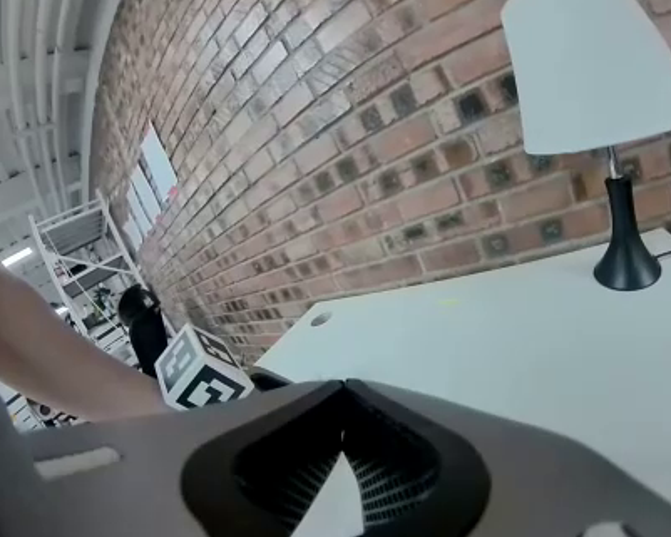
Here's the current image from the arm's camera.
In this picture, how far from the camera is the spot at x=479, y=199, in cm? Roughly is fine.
Measured from the camera, the spot at x=479, y=199 is 39 centimeters away.

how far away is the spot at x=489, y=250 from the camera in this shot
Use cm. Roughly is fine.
The camera sees the spot at x=489, y=250 at a depth of 42 centimeters.

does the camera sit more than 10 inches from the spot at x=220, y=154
Yep.

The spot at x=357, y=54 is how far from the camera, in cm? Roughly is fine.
Measured from the camera, the spot at x=357, y=54 is 37 centimeters away.

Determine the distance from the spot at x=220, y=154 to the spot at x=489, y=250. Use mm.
The Euclidean distance from the spot at x=220, y=154 to the spot at x=489, y=250 measures 744 millimeters.

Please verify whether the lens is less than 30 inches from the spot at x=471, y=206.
Yep.

